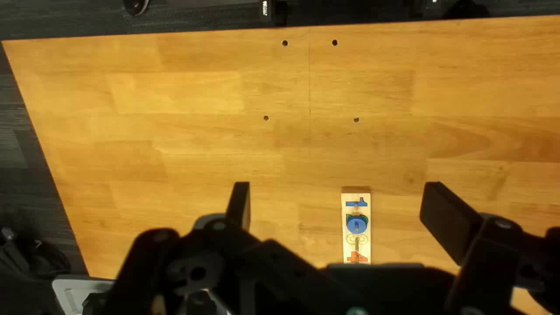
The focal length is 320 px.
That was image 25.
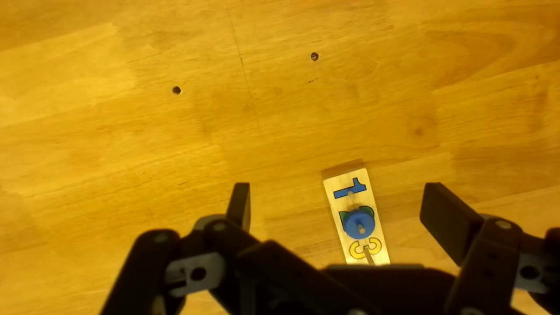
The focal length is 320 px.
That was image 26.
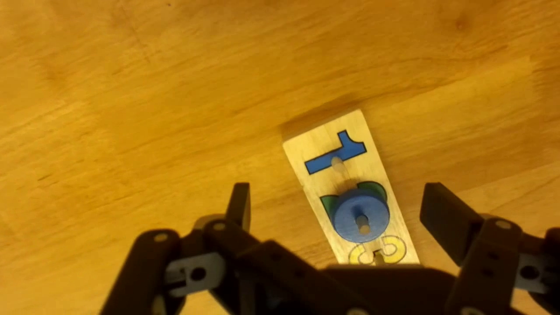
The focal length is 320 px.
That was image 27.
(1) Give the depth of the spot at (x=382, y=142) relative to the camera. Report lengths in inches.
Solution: It's roughly 8.4 in from the lens.
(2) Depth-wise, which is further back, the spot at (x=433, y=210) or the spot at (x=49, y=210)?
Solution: It's the spot at (x=49, y=210).
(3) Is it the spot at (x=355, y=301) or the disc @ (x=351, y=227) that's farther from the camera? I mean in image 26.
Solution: It would be the disc @ (x=351, y=227).
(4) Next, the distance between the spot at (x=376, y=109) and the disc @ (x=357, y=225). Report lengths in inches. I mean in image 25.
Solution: They're about 9.1 in apart.
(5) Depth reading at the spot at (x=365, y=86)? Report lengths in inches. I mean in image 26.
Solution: Estimated at 14.3 in.
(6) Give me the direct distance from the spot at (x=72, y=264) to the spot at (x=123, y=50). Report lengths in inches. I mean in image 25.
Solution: Roughly 77.9 in in a straight line.
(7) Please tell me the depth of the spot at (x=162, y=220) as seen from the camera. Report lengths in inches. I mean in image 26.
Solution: About 16.2 in from the camera.
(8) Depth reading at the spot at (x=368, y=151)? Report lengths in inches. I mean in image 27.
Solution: Approximately 8.2 in.
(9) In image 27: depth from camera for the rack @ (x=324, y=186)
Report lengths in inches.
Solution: It's roughly 8.7 in from the lens.
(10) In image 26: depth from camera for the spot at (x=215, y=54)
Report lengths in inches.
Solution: I'd say 14.0 in.
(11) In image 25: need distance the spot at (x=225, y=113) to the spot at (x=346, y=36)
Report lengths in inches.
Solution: It's about 9.9 in.
